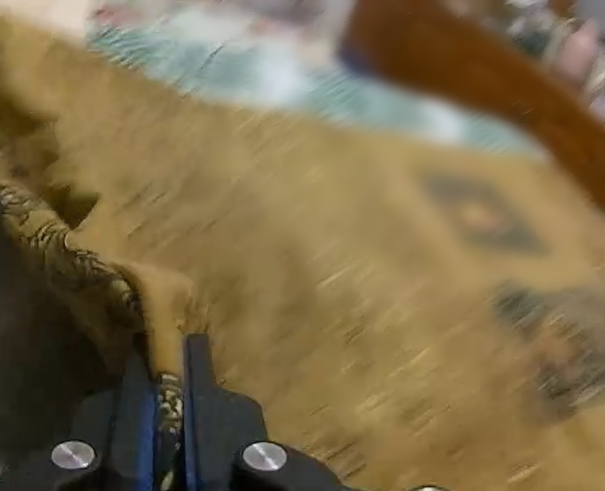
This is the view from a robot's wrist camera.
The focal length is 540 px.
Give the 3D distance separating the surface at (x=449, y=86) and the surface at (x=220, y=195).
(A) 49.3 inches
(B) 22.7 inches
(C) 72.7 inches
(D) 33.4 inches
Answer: C
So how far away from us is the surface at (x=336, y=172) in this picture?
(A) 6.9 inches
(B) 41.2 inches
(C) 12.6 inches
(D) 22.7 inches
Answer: C
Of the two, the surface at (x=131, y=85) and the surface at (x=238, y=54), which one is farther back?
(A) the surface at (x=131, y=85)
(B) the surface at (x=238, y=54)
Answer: B
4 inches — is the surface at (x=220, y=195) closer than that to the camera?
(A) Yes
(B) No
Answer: B
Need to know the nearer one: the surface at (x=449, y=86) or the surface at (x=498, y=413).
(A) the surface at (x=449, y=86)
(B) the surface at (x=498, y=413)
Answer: B
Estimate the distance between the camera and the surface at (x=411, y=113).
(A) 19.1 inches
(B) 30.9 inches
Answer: A
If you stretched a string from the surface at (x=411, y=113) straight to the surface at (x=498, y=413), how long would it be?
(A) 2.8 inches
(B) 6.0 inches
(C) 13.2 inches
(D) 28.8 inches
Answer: C
